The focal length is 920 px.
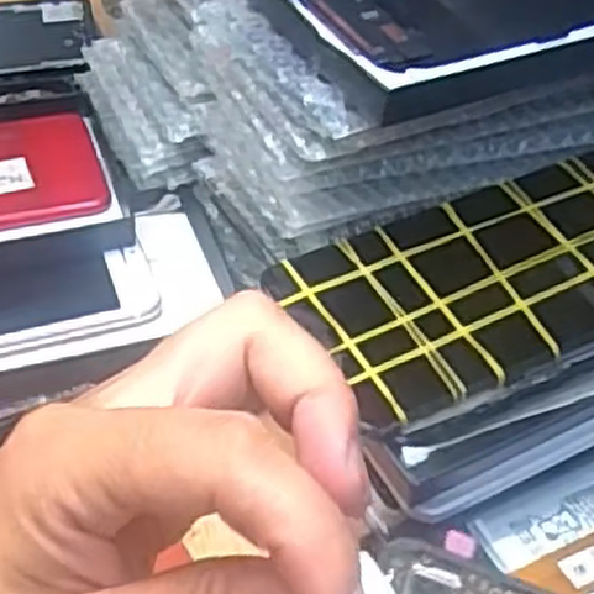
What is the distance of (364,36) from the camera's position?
317 millimetres

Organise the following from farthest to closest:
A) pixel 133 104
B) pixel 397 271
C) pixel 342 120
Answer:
1. pixel 133 104
2. pixel 397 271
3. pixel 342 120

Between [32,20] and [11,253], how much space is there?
0.197 meters

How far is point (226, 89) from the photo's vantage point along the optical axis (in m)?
0.363

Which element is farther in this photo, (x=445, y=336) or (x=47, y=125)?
(x=47, y=125)

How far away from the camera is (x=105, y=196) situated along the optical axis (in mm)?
418

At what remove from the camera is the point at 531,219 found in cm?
35.7

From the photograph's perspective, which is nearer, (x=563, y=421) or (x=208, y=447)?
(x=208, y=447)

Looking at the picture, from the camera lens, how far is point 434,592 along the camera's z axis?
205mm

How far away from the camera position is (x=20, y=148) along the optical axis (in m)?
0.430

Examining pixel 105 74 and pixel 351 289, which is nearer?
pixel 351 289

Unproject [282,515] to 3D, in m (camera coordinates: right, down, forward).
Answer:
(-0.003, 0.042, 0.182)

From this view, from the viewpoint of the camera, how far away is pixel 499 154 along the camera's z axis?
0.372 meters

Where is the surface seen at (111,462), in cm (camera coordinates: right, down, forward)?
(-3.8, 3.3, 19.0)

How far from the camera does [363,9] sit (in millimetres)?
329

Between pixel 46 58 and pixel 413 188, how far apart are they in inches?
9.43

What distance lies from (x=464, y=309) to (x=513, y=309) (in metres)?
0.017

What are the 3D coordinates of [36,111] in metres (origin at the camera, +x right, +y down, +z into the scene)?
(-0.129, -0.092, 0.445)

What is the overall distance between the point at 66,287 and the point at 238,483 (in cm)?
23.5

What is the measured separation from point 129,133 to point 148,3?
6.4 cm

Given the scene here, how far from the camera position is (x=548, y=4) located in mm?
362

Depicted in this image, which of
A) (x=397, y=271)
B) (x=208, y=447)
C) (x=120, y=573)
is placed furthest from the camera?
(x=397, y=271)

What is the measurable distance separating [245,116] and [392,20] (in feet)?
0.220
